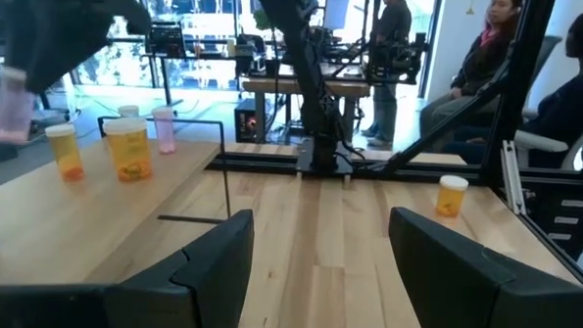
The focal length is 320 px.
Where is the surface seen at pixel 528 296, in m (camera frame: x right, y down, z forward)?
(0.039, 0.022, 0.051)

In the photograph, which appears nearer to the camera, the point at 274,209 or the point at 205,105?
the point at 274,209

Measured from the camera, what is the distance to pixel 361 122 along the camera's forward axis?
3.482 meters

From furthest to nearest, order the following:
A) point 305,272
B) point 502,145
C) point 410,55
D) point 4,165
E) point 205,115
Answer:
point 205,115
point 4,165
point 410,55
point 502,145
point 305,272

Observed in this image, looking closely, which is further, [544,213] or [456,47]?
[456,47]

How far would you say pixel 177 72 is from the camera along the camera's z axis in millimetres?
4102

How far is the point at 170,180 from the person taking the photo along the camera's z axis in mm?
374

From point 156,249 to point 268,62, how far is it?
193.7 cm

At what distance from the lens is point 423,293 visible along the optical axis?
83mm

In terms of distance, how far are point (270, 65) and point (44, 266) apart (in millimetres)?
2124

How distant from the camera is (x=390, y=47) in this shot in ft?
7.124

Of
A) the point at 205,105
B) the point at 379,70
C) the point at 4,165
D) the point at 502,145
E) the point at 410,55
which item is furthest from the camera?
the point at 205,105

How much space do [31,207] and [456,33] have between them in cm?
485.2

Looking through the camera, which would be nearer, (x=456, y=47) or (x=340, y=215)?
(x=340, y=215)

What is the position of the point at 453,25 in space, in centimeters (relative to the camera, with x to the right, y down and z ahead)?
(210.8, -180.1, 411.5)

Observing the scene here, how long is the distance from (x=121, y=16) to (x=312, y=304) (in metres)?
0.364

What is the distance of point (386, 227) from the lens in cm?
55.0

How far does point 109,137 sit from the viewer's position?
0.347 meters

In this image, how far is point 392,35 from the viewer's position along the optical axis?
241.0 centimetres

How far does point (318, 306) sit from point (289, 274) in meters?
0.067

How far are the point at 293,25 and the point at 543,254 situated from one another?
0.540 m

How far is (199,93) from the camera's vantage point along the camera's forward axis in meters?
4.179

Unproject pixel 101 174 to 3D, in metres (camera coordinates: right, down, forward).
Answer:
(-0.231, 0.013, 0.383)
